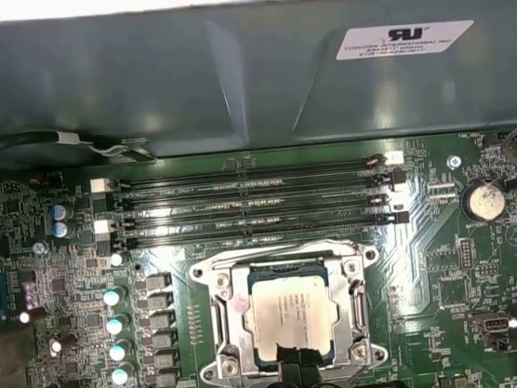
### The green motherboard at 444,302 is the destination. Which way should the cpu be pushed: left or right?
(1) right
(2) left
(1) right

### is the green motherboard at 444,302 down or up from the coin battery in the photo? choose one
(1) up
(2) down
(2) down

### Someone wants to drag the coin battery to the cpu. Do they drag it right or left in the picture?
(1) left
(2) right
(1) left

### Measured from the coin battery, is the cpu up or down in the camera frame?
(1) down
(2) up
(1) down

### Is the coin battery broader than 0.014 metres?
(1) No
(2) Yes
(2) Yes

